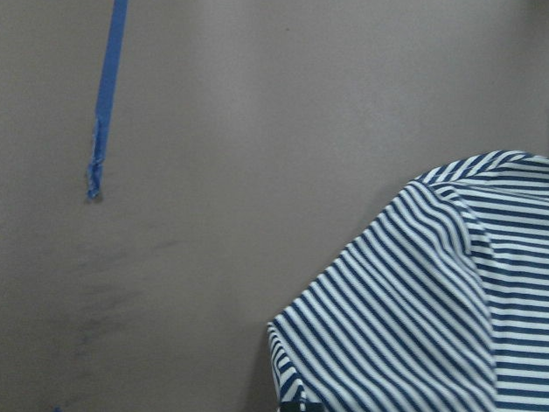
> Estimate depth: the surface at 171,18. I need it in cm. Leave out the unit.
29.4
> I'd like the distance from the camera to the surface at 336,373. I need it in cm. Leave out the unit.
19.6
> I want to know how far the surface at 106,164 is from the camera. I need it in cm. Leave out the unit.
23.7
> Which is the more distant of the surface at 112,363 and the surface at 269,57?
surface at 269,57
